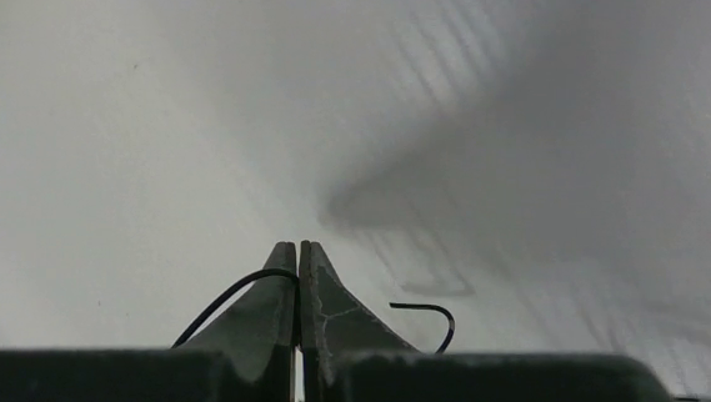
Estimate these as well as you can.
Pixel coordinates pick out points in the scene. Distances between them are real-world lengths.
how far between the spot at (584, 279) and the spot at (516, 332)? About 2.5 cm.
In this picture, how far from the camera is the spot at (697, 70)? Roughly 10.2 cm.
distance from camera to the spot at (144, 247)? The spot at (144, 247) sits about 21.3 cm away.
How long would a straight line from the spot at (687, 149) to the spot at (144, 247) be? Straight line: 18.4 cm.
